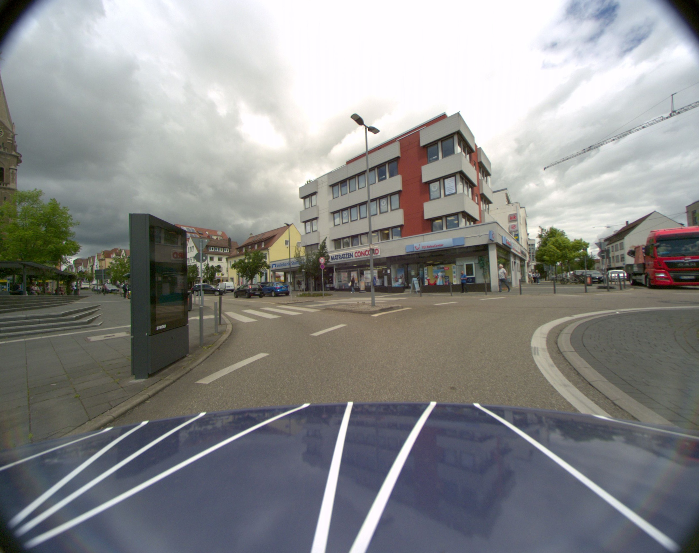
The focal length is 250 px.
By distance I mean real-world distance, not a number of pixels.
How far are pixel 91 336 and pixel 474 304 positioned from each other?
1504cm

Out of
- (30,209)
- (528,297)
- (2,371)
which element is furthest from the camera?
(30,209)

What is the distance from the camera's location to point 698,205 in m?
34.7

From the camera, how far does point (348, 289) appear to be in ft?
88.2

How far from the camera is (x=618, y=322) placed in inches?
276

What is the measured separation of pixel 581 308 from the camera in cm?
966

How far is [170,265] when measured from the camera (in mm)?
68894

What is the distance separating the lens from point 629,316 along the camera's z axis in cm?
766

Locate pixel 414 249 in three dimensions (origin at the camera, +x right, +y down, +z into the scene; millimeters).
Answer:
(5504, -2609, 21365)

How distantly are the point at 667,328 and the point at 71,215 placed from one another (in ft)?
233

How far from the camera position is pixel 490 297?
14257 millimetres

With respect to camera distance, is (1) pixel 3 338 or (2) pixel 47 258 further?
(2) pixel 47 258

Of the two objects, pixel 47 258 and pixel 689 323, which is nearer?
pixel 689 323

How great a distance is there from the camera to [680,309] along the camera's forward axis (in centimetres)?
859

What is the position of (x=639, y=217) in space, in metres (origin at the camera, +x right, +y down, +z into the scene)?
(71.90, -15.27, 61.19)

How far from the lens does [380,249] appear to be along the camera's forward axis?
77.8ft

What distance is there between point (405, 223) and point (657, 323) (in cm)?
2030

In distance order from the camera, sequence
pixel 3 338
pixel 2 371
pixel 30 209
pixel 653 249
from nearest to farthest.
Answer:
pixel 2 371 < pixel 3 338 < pixel 653 249 < pixel 30 209

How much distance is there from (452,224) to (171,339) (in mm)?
27281

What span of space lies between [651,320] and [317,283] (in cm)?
3199

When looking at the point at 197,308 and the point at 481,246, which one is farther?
the point at 481,246

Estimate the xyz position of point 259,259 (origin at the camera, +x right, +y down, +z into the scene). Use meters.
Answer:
(-11.30, -2.44, 30.36)

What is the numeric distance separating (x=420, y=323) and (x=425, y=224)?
1798 centimetres
